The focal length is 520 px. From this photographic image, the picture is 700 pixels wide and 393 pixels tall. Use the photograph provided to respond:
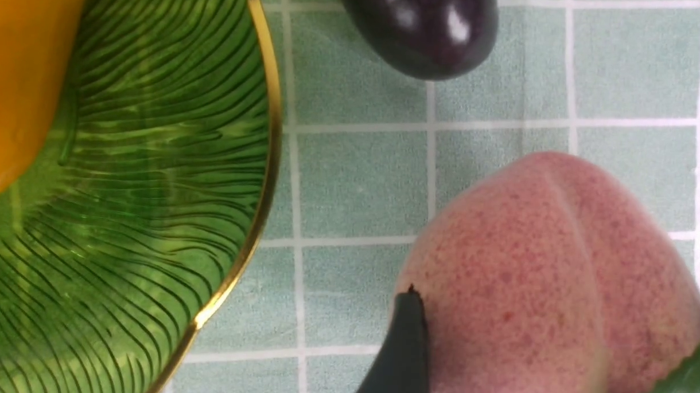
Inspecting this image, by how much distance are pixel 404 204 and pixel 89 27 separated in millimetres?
123

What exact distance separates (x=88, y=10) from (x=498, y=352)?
0.170 metres

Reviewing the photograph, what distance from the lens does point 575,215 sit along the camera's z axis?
0.348ft

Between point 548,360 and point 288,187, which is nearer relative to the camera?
point 548,360

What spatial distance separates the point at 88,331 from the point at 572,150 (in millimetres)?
182

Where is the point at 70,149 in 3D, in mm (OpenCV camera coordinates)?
(-97, -16, 186)

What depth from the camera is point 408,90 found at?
0.182 meters

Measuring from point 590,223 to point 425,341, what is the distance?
0.140 ft

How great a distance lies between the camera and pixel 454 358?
97 millimetres

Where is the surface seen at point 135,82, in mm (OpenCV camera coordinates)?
(-73, -39, 181)

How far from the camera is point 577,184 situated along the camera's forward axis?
11.3cm

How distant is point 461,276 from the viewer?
0.337ft

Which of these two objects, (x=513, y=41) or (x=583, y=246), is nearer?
(x=583, y=246)

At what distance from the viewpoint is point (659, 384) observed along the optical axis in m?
0.091

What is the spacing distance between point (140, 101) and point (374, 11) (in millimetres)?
87

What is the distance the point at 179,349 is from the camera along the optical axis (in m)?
0.153

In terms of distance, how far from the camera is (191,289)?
166 mm

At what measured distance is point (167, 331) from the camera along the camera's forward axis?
6.49 inches

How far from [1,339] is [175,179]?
83 mm

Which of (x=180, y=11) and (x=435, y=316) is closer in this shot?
(x=435, y=316)

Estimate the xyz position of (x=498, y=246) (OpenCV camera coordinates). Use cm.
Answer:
(3.0, 1.0, 10.3)
